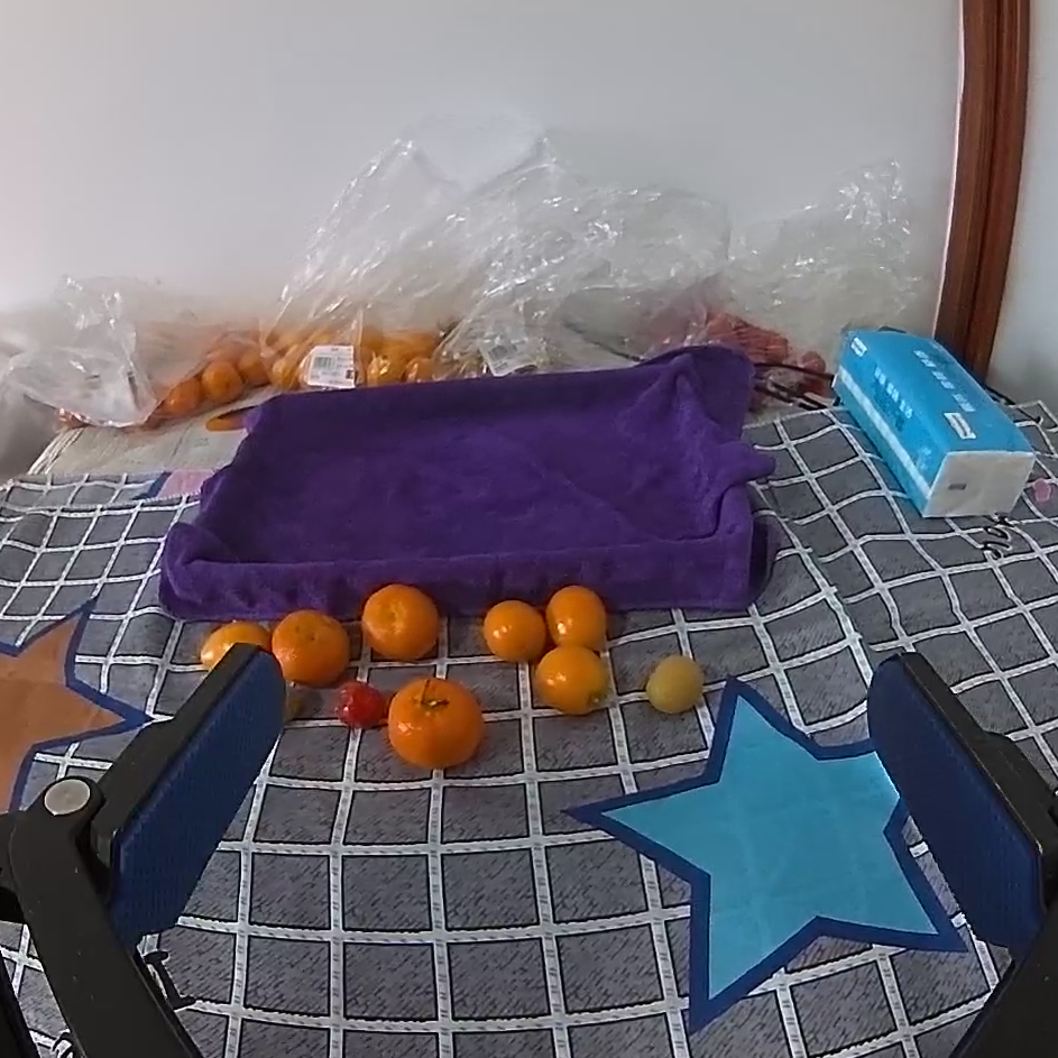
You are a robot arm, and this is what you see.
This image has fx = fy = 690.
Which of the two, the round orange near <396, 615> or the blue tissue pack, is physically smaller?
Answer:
round orange
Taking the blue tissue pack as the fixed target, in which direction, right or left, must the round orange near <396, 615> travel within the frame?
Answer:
right
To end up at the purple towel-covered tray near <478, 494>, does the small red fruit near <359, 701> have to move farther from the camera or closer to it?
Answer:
farther
